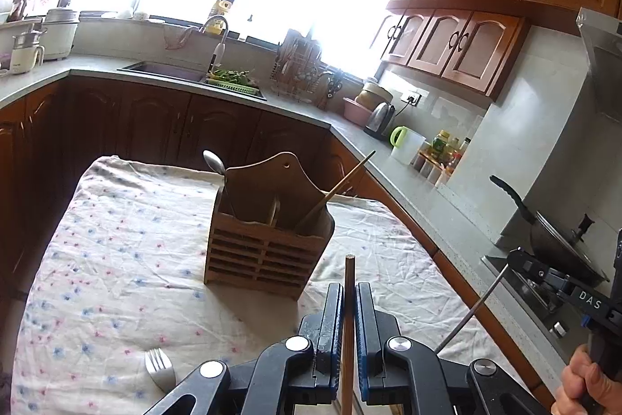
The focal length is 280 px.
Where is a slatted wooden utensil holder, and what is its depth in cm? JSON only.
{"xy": [250, 252], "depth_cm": 32.4}
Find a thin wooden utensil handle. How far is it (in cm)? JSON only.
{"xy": [310, 216], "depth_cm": 36.7}
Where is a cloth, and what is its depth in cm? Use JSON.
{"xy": [118, 287], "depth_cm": 25.0}
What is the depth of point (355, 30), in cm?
172.8
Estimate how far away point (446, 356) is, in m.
0.407
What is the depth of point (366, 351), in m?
0.075
